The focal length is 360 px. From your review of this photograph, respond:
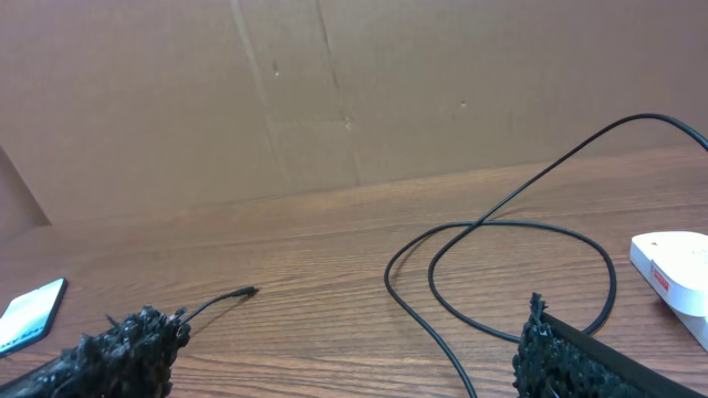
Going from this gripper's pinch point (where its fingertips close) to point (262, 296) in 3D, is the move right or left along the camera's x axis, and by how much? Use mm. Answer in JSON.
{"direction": "left", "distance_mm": 105}

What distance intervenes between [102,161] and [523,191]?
832 millimetres

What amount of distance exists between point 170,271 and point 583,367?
0.570m

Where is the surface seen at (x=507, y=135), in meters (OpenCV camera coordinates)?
(0.248, -0.098, 0.568)

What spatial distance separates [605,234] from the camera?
0.379 metres

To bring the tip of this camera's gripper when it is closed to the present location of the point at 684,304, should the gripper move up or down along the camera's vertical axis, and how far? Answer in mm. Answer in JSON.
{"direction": "down", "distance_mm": 40}

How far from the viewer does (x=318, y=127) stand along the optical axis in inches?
24.90

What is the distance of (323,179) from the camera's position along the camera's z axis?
2.214 ft

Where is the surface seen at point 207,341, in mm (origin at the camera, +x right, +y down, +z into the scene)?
(-153, 153, 380)

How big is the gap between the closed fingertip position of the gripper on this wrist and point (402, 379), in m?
0.225

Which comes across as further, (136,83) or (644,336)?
(136,83)

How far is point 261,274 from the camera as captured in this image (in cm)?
46.9

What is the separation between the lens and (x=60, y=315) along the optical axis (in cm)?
49.6

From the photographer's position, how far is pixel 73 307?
51.0 cm

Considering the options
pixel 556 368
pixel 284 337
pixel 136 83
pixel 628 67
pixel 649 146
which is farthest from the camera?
pixel 136 83

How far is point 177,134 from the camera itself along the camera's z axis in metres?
0.701

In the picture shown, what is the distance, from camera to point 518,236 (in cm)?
41.3

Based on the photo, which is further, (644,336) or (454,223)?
(454,223)

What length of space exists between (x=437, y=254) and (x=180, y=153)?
55.8 cm

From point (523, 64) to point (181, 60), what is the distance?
0.565 m

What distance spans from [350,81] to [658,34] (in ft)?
1.394

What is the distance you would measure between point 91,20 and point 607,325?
0.866m

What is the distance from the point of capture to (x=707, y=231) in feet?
1.148

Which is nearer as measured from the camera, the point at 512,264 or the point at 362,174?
the point at 512,264

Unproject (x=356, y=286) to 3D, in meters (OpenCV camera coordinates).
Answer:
(0.007, 0.100, 0.402)

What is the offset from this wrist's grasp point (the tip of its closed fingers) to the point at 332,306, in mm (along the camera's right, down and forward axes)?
(-19, 81, 287)

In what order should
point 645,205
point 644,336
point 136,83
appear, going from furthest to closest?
point 136,83 > point 645,205 > point 644,336
